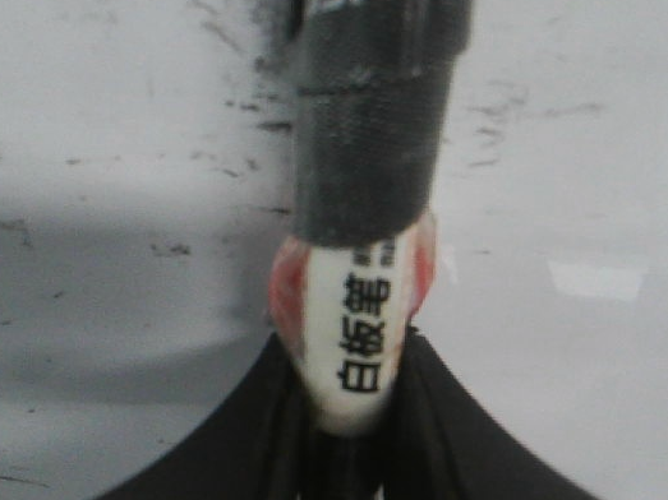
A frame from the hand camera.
- What is the depth value of the surface at (468, 416)? Use centimeters.
- 8.9 cm.
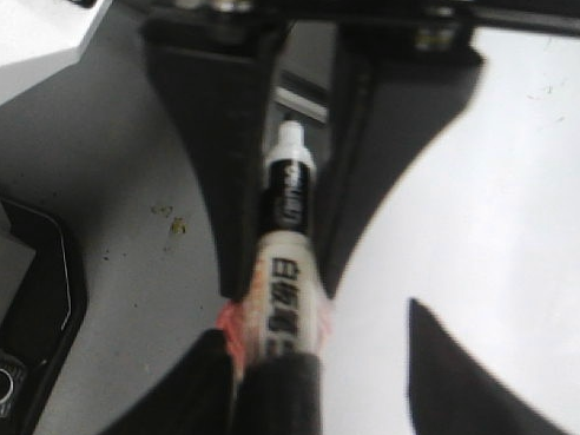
- What is the depth value of the surface at (122, 433)? Use centimeters.
- 7.8 cm.
